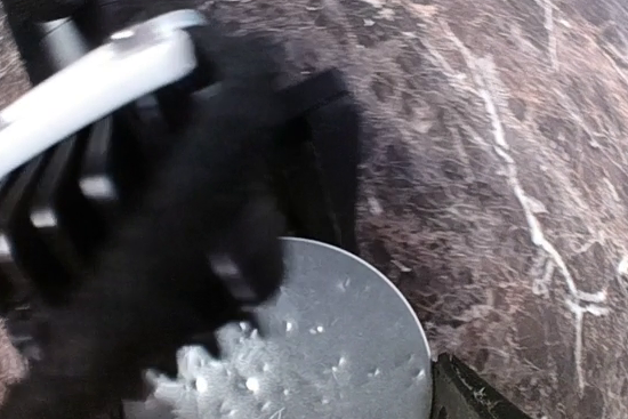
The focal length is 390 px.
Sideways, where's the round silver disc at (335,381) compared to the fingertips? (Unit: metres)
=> 0.015 m right
